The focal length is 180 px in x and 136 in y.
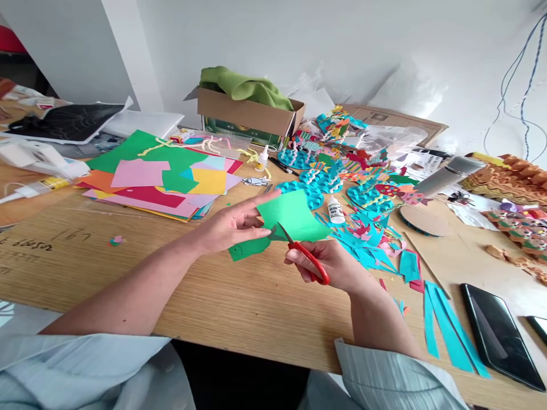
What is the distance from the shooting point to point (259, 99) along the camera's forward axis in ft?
1.740

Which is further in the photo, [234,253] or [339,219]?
[339,219]

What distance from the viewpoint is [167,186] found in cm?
40.6

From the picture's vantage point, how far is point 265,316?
0.262 meters

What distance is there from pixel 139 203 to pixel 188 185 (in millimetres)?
113

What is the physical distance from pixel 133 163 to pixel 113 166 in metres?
0.042

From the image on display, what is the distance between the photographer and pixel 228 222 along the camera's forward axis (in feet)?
0.772

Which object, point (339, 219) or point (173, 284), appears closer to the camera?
point (173, 284)

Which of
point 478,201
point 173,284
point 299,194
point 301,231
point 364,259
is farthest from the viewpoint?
point 478,201

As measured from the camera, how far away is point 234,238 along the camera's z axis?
0.224m

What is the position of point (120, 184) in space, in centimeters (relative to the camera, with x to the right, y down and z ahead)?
(-32.9, -5.9, 37.5)

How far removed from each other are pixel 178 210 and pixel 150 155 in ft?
0.885

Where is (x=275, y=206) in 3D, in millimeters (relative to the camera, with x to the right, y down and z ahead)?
(3, 2, 280)

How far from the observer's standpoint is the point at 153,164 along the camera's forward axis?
0.448 m

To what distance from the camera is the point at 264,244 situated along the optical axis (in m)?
0.263

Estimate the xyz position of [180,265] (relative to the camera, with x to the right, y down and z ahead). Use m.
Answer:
(-0.114, 0.099, 0.218)

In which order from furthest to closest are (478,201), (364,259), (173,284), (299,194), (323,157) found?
(478,201)
(323,157)
(364,259)
(299,194)
(173,284)

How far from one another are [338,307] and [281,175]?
0.436 m

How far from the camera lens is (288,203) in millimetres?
306

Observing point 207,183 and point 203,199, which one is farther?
point 207,183

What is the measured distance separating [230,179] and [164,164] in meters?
0.177

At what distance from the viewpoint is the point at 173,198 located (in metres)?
0.381

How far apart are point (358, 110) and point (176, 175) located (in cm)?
89.7
